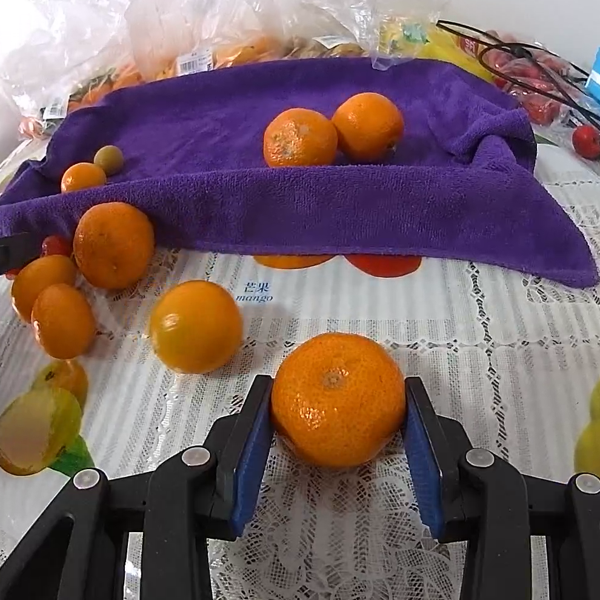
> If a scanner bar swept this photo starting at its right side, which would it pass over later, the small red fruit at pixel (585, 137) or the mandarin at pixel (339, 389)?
the mandarin
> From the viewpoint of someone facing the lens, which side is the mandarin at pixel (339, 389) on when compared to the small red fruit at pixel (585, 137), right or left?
right
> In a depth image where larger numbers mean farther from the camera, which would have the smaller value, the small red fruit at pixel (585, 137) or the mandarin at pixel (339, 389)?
the mandarin
